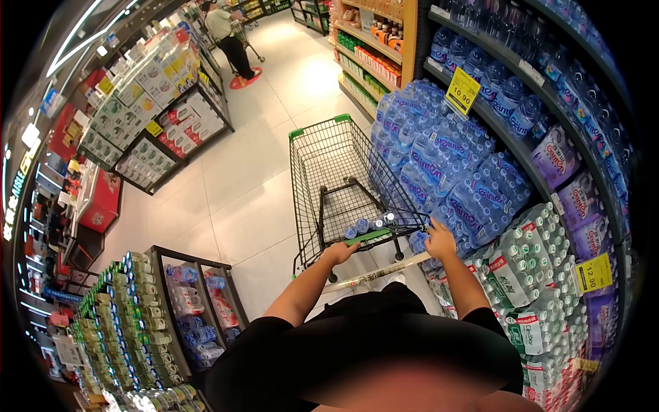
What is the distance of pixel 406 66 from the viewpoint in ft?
3.052

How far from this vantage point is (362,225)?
1.041 metres

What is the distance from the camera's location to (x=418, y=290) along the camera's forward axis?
132.0 centimetres

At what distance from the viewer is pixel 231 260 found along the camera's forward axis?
172.4 cm

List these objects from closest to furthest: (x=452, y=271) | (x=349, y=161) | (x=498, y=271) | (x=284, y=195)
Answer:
(x=452, y=271)
(x=498, y=271)
(x=349, y=161)
(x=284, y=195)

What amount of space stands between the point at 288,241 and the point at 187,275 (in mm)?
879

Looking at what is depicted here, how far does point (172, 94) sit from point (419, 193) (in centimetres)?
236.0

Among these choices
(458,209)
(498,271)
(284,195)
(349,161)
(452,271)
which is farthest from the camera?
(284,195)

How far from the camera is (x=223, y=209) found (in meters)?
2.017

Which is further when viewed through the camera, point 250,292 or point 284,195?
point 284,195

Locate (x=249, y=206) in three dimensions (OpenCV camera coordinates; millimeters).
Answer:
(-693, 33, 1937)

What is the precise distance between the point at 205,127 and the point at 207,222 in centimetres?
116.2

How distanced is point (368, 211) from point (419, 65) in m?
0.915

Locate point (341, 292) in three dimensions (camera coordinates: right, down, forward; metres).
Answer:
(0.144, 0.656, 1.451)

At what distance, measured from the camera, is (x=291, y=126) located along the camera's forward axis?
219.2 centimetres

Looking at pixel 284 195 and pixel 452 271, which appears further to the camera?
pixel 284 195

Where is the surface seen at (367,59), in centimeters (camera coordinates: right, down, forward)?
(35.3, -111.3, 133.6)

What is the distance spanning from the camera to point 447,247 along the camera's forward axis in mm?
533

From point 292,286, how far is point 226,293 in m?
1.375

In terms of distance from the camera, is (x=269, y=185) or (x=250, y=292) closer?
(x=250, y=292)

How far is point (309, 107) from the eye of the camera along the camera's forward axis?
2377 millimetres

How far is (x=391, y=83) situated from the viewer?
1.233 meters

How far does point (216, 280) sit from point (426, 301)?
1612 millimetres
